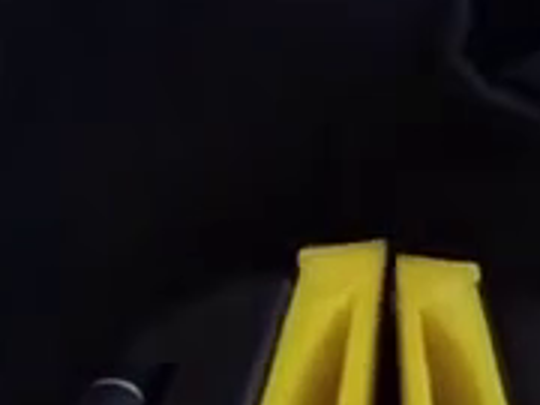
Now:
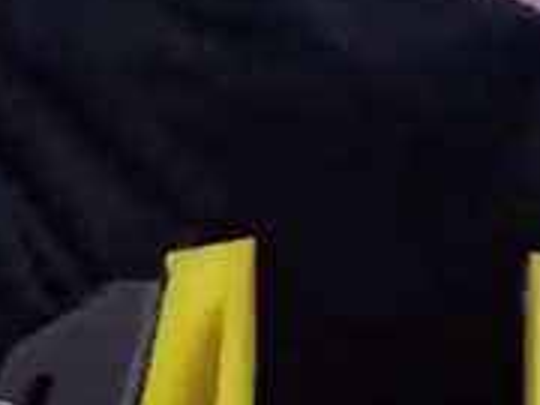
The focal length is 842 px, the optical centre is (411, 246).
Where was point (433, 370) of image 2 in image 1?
out of view
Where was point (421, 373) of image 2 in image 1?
out of view
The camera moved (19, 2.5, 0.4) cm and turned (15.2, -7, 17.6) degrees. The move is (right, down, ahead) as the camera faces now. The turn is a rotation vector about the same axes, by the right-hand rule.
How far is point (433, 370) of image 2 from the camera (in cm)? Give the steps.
Same point in image 1: out of view, so can't triangulate
Estimated depth ≈ 24.8 cm
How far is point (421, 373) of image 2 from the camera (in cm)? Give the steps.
Same point in image 1: out of view, so can't triangulate
Estimated depth ≈ 24.6 cm
